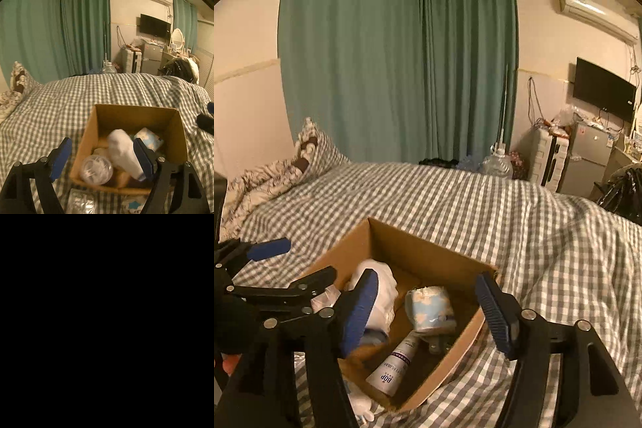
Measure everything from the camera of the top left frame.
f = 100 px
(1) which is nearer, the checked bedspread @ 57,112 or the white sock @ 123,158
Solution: the white sock
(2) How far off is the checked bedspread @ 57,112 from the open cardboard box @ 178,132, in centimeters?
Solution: 39.4 cm
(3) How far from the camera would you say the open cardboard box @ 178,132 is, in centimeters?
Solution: 19.5 cm
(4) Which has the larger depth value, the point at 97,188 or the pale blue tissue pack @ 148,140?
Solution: the pale blue tissue pack @ 148,140
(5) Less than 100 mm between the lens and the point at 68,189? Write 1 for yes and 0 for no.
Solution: 0
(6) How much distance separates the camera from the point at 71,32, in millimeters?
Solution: 1533 mm
